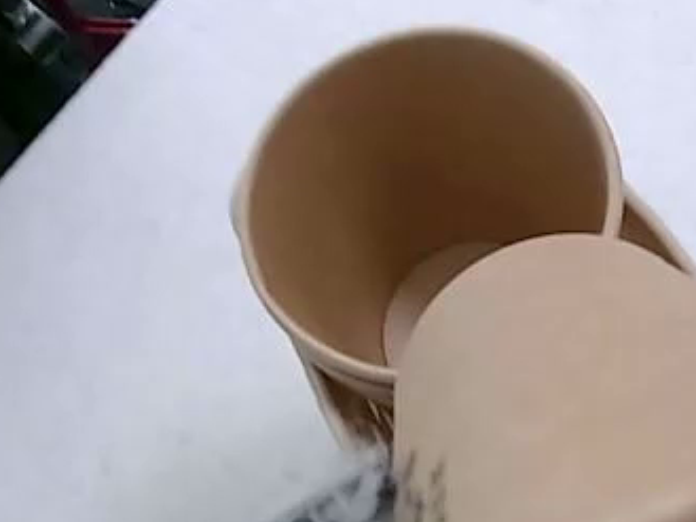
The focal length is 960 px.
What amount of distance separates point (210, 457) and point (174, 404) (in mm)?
24

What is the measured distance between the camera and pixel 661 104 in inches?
13.19

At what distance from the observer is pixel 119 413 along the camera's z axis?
1.166ft

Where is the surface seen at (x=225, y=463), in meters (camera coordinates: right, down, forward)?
(-0.043, 0.072, 0.339)

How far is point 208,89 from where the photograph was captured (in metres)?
0.386

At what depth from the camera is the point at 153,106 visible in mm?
390

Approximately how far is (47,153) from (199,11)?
0.083 metres

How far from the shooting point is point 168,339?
14.14 inches

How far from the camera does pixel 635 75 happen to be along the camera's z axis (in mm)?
341

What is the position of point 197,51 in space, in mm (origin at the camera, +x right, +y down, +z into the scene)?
(-59, -83, 392)

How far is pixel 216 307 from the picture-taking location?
0.358 metres

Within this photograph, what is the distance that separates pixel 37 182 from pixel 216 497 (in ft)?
0.486

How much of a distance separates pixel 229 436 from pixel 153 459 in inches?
1.15

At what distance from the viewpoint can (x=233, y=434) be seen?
1.120 feet

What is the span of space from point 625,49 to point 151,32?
0.619ft

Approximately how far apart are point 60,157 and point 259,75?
8.6 centimetres

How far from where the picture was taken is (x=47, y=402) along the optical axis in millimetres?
364

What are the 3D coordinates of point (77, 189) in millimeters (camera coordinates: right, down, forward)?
(-105, -28, 388)
